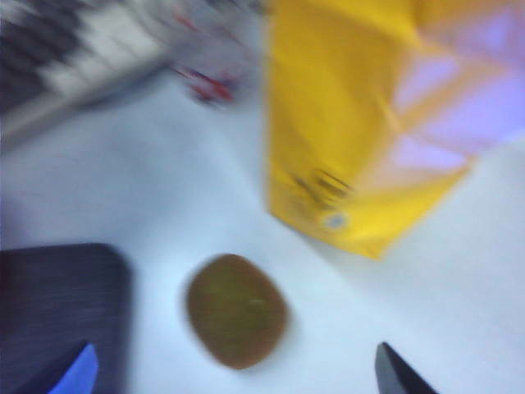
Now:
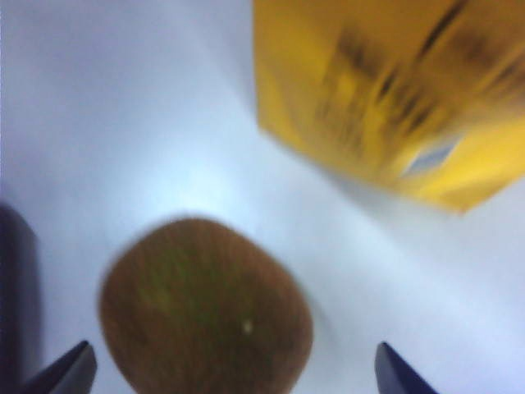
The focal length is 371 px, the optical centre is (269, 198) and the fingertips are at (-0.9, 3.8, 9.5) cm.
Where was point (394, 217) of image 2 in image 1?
[341, 262]
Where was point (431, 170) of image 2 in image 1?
[341, 228]
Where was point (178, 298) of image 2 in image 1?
[224, 287]
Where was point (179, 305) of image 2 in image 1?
[224, 290]
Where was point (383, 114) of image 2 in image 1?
[310, 201]
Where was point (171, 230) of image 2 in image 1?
[221, 258]
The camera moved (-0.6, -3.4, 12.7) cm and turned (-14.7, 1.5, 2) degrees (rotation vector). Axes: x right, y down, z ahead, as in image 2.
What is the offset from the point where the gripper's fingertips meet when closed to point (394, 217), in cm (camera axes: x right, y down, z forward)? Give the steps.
Match in image 1: (341, 262)
Lens distortion: small
Without the rotation = (341, 262) rotated by (14.7, -1.5, -2) degrees = (331, 164)
Parallax in x = 331 - 394 = -63 px
Pixels from centre = 331 - 269 = 62 px
Depth = (focal length · move right - pixels from centre · move ahead) / parallax = (371 · (-0.6) - 62 · 12.7) / (-63) = (-222.6 - 787.4) / (-63) = -1010 / (-63) = 16.0 cm
Right of the camera = (x - centre x) · depth / focal length = (394 - 269) · 16.0 / 371 = 5.4 cm
Down from the camera = (y - centre y) · depth / focal length = (217 - 198) · 16.0 / 371 = 0.8 cm
Offset = (right, down, depth) - fingertips = (5.4, 0.8, 16.0) - (-0.9, 3.8, 9.5) = (6.3, -3.0, 6.5) cm
Between the fingers? no
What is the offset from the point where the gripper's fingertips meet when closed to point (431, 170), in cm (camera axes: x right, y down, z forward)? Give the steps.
Match in image 1: (341, 228)
Lens distortion: small
Without the rotation = (341, 228) rotated by (14.7, -1.5, -2) degrees = (331, 130)
Parallax in x = 331 - 431 = -100 px
Pixels from centre = 331 - 269 = 62 px
Depth = (focal length · move right - pixels from centre · move ahead) / parallax = (371 · (-0.6) - 62 · 12.7) / (-100) = (-222.6 - 787.4) / (-100) = -1010 / (-100) = 10.1 cm
Right of the camera = (x - centre x) · depth / focal length = (431 - 269) · 10.1 / 371 = 4.4 cm
Down from the camera = (y - centre y) · depth / focal length = (170 - 198) · 10.1 / 371 = -0.8 cm
Offset = (right, down, depth) - fingertips = (4.4, -0.8, 10.1) - (-0.9, 3.8, 9.5) = (5.3, -4.6, 0.6) cm
Between the fingers? no
